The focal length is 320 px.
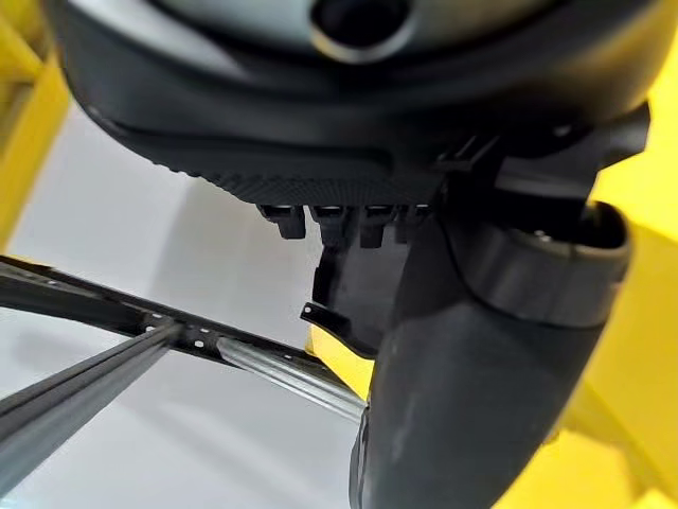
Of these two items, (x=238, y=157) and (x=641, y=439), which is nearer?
(x=238, y=157)

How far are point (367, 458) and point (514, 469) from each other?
0.040m

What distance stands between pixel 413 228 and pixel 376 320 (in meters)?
0.076

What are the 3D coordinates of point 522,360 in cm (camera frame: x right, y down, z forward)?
(3.2, 1.8, 6.2)

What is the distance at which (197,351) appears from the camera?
593 millimetres

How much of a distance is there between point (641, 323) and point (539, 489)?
0.069 m

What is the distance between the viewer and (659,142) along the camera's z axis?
0.117 meters

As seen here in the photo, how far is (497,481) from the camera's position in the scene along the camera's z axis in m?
0.080

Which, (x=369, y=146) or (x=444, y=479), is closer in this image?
(x=369, y=146)

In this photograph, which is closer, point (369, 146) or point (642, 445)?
point (369, 146)

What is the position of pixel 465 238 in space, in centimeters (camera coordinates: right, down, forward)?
(2.0, -0.5, 5.8)

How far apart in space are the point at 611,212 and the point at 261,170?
0.226 ft

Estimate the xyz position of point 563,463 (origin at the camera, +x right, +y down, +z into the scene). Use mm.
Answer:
(74, 69, 114)

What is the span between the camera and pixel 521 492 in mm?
113

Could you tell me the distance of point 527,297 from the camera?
2.16 inches

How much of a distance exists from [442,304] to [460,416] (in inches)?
1.07

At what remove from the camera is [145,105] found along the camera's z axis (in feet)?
0.177

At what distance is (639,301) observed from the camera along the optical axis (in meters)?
0.117

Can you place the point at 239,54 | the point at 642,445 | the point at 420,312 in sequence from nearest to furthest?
the point at 239,54 → the point at 420,312 → the point at 642,445

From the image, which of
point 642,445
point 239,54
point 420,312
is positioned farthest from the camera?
point 642,445

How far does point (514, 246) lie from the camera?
5.2 centimetres

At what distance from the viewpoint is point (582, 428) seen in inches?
4.63

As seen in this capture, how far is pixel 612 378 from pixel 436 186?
0.110 meters
